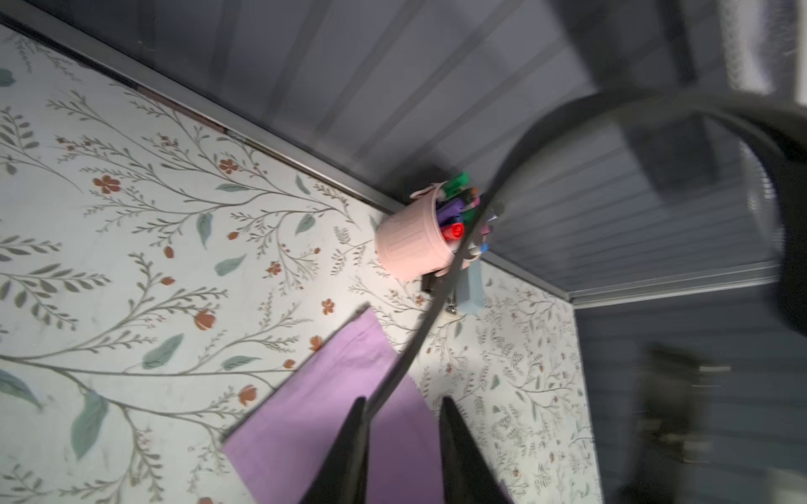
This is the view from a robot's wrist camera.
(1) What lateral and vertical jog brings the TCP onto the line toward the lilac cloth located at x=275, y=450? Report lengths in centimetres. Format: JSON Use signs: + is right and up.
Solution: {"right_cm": -11.6, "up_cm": -18.0}
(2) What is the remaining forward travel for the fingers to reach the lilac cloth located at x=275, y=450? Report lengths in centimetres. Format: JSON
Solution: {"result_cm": 9.2}
